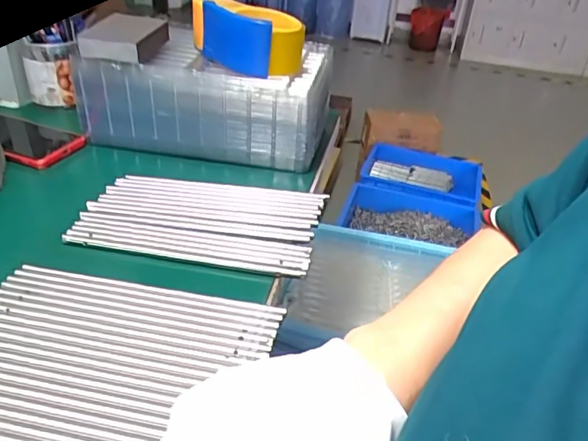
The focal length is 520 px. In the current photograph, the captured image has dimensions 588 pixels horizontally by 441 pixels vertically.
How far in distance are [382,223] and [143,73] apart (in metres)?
1.154

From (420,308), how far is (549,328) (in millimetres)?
128

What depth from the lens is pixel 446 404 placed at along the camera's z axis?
0.190 metres

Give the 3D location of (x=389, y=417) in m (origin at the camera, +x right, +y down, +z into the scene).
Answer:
(0.043, 0.089, 0.237)

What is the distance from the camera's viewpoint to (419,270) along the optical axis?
0.920m

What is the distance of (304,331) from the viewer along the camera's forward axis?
79.2cm

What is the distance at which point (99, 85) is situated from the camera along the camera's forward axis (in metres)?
0.561

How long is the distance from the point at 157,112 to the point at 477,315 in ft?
1.457

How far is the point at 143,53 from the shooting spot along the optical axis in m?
0.553

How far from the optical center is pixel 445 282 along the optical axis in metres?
0.327

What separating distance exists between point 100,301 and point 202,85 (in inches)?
10.15

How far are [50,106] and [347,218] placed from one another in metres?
1.101

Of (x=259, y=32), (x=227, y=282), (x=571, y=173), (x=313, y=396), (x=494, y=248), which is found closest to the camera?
(x=313, y=396)

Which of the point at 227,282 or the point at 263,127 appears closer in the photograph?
the point at 227,282

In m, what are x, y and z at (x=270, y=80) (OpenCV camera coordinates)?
(-0.025, -0.147, 0.551)

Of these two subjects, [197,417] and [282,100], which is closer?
[197,417]

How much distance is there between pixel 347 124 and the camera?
2.471m

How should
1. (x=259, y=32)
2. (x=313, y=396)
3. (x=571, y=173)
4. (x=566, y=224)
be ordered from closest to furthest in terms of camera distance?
(x=566, y=224)
(x=313, y=396)
(x=571, y=173)
(x=259, y=32)

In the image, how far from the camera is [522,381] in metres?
0.170

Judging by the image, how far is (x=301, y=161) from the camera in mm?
592

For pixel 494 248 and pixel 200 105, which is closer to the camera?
pixel 494 248

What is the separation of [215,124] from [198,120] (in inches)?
0.76

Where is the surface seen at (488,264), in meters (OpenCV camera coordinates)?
(0.123, 0.028, 0.331)
